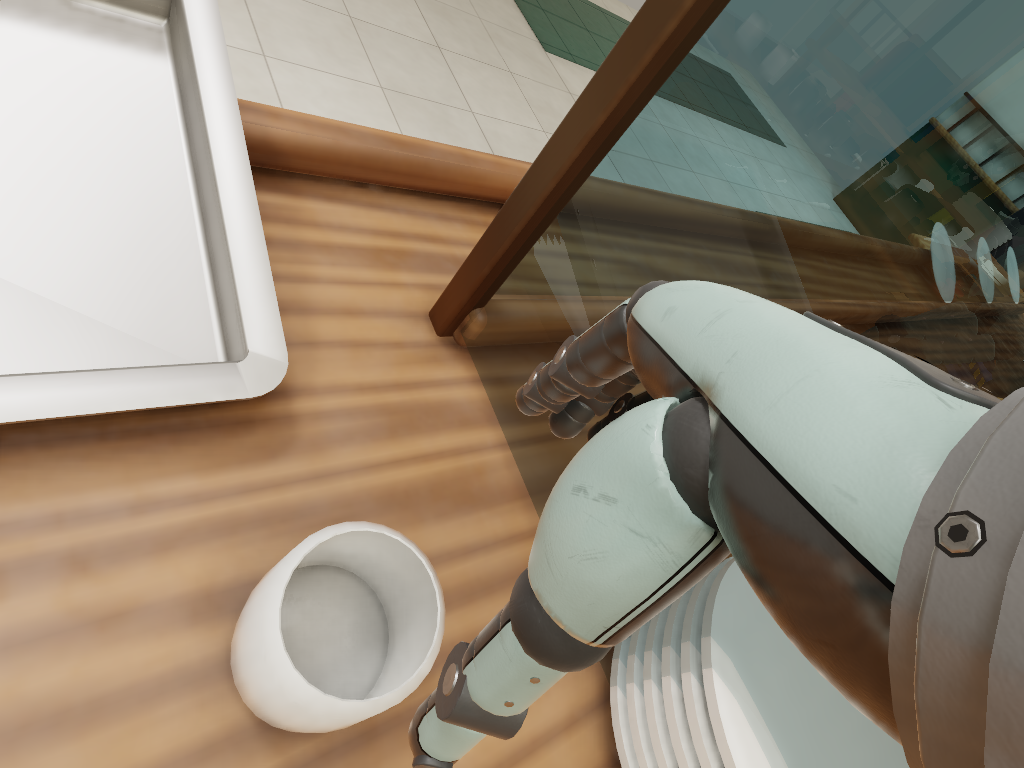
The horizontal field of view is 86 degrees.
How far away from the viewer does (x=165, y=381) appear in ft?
1.067

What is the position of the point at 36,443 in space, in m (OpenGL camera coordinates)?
(-0.273, -0.034, -0.318)

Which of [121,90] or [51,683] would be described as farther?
[121,90]

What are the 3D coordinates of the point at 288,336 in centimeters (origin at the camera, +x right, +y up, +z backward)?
(-17.8, 3.8, -44.0)

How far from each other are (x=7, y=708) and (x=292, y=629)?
0.421ft

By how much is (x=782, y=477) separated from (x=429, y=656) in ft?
0.860

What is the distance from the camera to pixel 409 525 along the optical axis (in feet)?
1.352

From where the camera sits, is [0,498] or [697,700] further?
[697,700]

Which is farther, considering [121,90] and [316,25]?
[316,25]

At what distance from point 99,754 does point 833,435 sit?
35.7 cm

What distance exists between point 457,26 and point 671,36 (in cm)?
348.8

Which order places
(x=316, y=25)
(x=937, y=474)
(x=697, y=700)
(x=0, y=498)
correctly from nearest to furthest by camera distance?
1. (x=937, y=474)
2. (x=0, y=498)
3. (x=697, y=700)
4. (x=316, y=25)

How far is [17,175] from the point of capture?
35.2 centimetres

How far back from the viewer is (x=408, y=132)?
2.410 m

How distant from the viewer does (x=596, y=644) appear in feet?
0.334

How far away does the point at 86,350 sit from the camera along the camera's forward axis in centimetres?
34.6

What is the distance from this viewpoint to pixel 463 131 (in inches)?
104.56

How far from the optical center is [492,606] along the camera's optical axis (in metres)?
0.414

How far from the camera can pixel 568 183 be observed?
1.288ft

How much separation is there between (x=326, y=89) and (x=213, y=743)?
248.4 cm

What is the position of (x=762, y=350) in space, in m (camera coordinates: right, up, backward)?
(0.038, 0.005, -0.084)

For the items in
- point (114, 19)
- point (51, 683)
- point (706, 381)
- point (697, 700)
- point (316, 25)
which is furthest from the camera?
point (316, 25)

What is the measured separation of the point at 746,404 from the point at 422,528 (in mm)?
369
